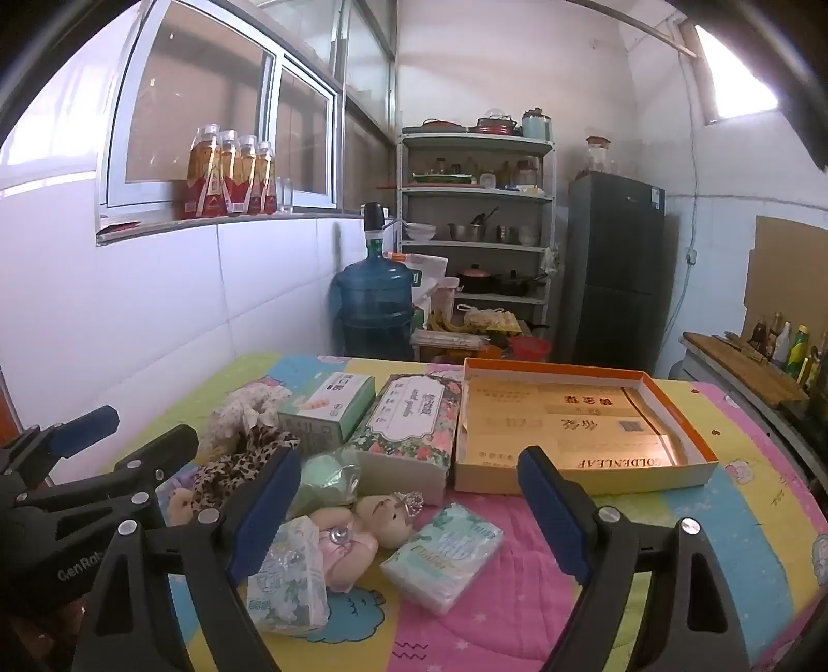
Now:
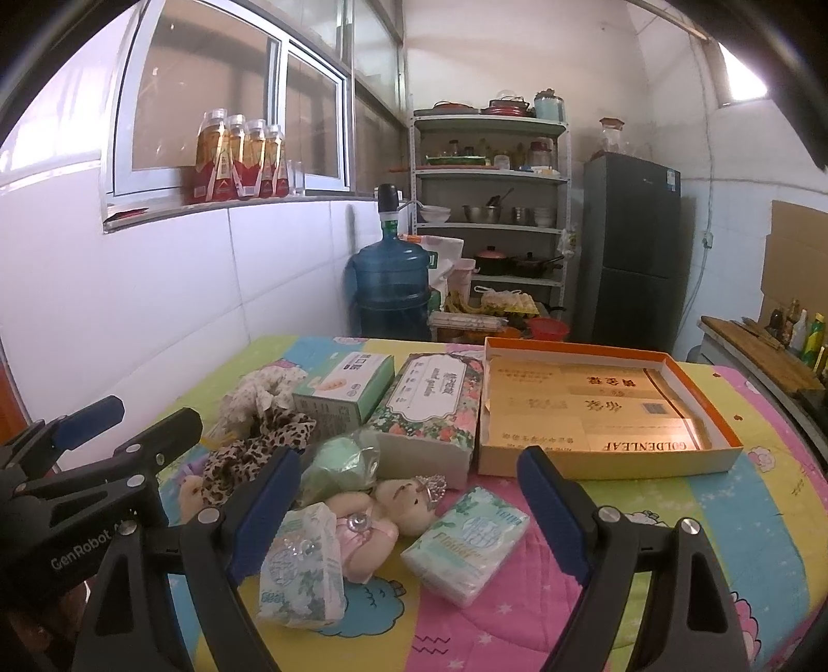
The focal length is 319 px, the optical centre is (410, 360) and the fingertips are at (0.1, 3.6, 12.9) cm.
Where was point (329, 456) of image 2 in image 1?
[312, 473]
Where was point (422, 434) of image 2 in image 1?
[400, 453]
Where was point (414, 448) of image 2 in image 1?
[392, 466]
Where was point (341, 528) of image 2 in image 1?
[323, 540]
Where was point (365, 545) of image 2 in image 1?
[346, 556]
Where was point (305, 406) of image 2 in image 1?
[290, 425]
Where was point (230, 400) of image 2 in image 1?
[218, 417]
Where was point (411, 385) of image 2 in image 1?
[390, 405]
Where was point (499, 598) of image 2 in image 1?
[474, 607]
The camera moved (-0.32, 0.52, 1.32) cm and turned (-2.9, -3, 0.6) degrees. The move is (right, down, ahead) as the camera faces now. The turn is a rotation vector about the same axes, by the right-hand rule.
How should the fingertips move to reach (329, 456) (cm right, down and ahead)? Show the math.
In image 1: (312, 473)
Lens distortion: small
With the camera's turn undone = (312, 473) rotated by (2.9, 3, -0.6) degrees = (333, 455)
Parallax in x = 333 - 329 = 4 px, too small to triangulate
Estimated depth ≈ 20.5 cm
Right of the camera ≈ -5.5 cm
Down from the camera ≈ 6.5 cm
From the fingertips = (right, down, depth) - fingertips = (-5.5, 6.5, 20.5) - (0.1, 3.6, 12.9) = (-5.6, 2.9, 7.6) cm
Would closing now pinch that exact spot? no
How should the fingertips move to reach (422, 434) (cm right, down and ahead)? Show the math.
In image 1: (400, 453)
Lens distortion: small
With the camera's turn undone = (400, 453) rotated by (2.9, 3, -0.6) degrees = (418, 436)
Parallax in x = 418 - 422 = -4 px, too small to triangulate
Estimated depth ≈ 22.7 cm
Right of the camera = (x - centre x) * depth / focal length = (422 - 410) * 22.7 / 319 = 0.9 cm
Down from the camera = (y - centre y) * depth / focal length = (434 - 360) * 22.7 / 319 = 5.3 cm
From the fingertips = (right, down, depth) - fingertips = (0.9, 5.3, 22.7) - (0.1, 3.6, 12.9) = (0.8, 1.7, 9.8) cm
Would closing now pinch that exact spot? no
